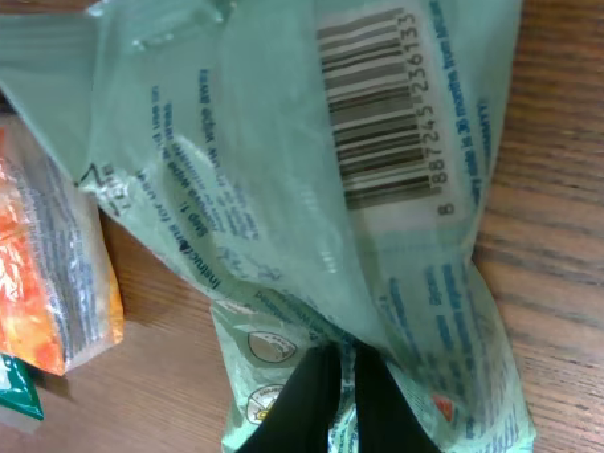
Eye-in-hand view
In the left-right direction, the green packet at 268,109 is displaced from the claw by 1.2 centimetres to the left.
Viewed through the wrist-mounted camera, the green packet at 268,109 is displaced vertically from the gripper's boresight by 5.7 centimetres up.
